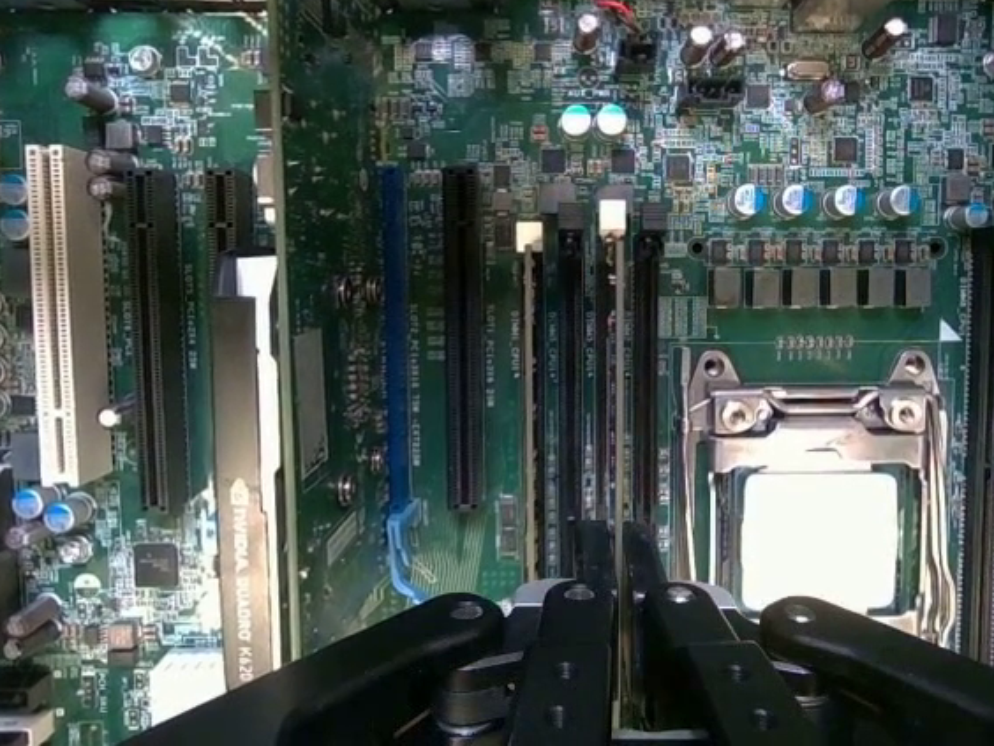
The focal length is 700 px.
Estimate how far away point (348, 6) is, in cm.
14.9
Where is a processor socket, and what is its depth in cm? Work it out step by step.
Location: (818, 507)
Edges: (711, 499), (945, 497)
Apparent size = sqrt((945 - 711)^2 + (499 - 497)^2) = 234 px
Physical size ≈ 6.6 cm
Depth = focal length * physical size / apparent size = 700 * 6.6 / 234 = 19.7 cm
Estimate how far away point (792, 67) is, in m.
0.18
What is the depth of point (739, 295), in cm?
18.6
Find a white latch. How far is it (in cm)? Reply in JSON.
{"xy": [615, 217], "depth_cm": 17.0}
